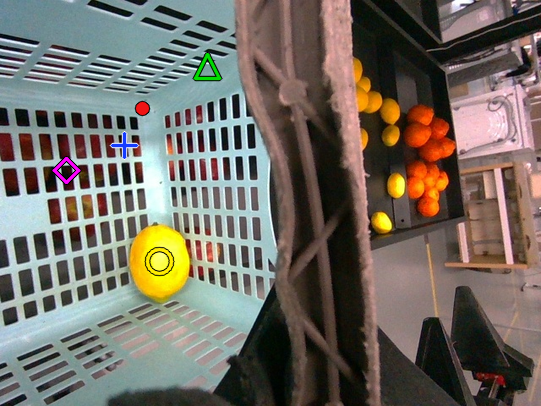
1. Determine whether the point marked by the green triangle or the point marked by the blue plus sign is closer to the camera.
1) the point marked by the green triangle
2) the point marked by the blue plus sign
1) the point marked by the green triangle
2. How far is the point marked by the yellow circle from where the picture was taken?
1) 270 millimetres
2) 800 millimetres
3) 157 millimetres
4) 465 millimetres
1) 270 millimetres
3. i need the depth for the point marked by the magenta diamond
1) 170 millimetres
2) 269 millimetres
2) 269 millimetres
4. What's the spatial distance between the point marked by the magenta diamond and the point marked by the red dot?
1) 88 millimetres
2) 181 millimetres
1) 88 millimetres
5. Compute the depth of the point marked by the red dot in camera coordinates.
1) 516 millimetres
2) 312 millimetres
2) 312 millimetres
